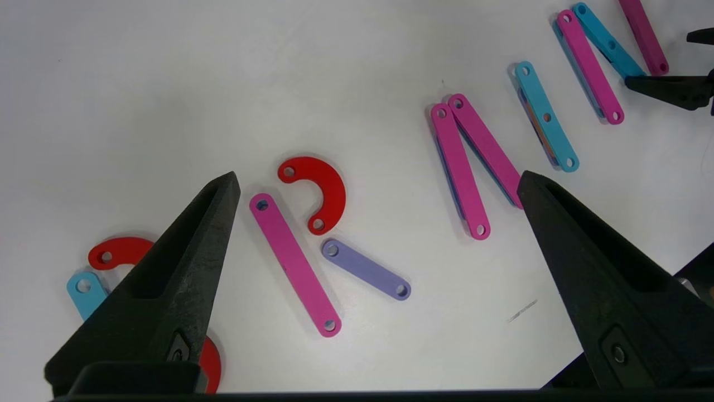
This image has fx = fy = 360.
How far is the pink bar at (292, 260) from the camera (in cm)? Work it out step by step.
True span ≈ 13.1 cm
Opposite edges: (256, 194), (334, 335)
Apparent span = √((334 − 256)² + (335 − 194)²) = 161 px
Depth = focal length × true span ÷ apparent span = 360 × 13.1 ÷ 161 = 29.3 cm
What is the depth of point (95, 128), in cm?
27.5
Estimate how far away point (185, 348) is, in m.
0.080
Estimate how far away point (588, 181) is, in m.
0.370
